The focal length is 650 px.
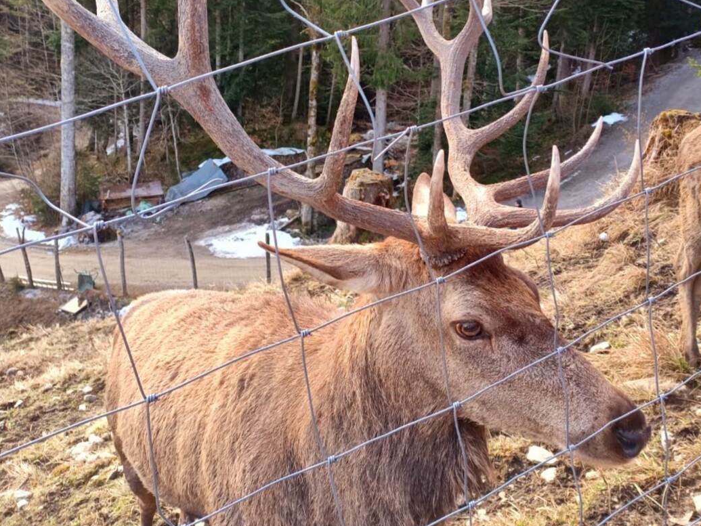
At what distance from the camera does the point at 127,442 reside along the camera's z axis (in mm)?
3298

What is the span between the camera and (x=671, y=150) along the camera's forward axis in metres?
7.77

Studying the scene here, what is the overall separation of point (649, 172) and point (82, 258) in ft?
49.4

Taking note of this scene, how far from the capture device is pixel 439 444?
235 cm

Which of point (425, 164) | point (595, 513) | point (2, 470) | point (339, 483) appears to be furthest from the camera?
point (425, 164)

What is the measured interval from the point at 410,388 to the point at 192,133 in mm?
24029

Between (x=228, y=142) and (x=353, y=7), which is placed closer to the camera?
(x=228, y=142)

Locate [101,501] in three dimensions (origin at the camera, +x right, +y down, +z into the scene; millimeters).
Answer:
(-1608, 1544, 4275)

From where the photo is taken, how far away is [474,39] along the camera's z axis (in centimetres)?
300

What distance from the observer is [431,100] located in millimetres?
17972

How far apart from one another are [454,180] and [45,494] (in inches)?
139

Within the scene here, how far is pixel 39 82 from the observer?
27101mm

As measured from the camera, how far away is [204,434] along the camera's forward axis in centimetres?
272

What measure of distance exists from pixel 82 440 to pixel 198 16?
4074 millimetres

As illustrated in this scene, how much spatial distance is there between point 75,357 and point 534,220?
6.87 metres

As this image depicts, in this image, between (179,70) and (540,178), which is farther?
(540,178)

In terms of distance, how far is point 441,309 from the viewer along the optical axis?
221 centimetres

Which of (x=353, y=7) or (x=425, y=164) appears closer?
(x=353, y=7)

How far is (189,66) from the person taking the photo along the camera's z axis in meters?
2.14

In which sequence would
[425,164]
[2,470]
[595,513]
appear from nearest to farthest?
[595,513] → [2,470] → [425,164]

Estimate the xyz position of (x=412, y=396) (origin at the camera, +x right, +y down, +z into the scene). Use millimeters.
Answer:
(221, 477, 2339)

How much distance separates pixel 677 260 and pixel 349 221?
3.62 meters

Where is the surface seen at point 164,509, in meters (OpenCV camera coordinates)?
(-1.12, 1.49, 4.00)
